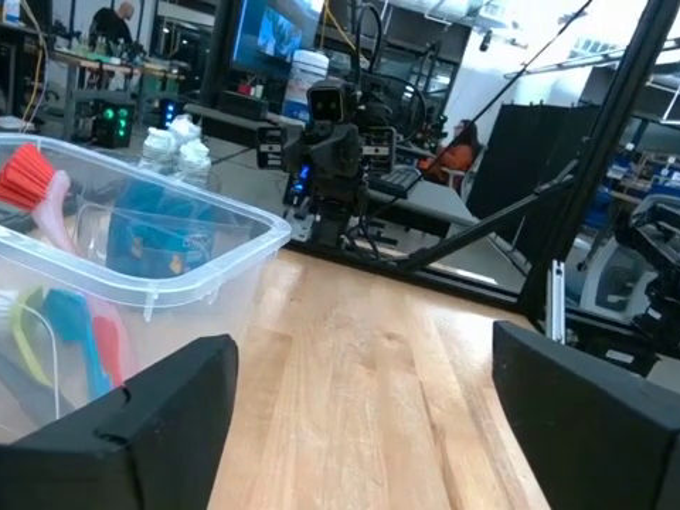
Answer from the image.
- Does the camera see the point at [622, 122] from a shorter distance than the point at [612, 282]?
- Yes
- Depth reading at the point at [361, 258], in feet?
- Roughly 2.5 ft.
- Which has more distance from the camera: the point at [129, 72] or the point at [625, 285]?
- It would be the point at [129, 72].
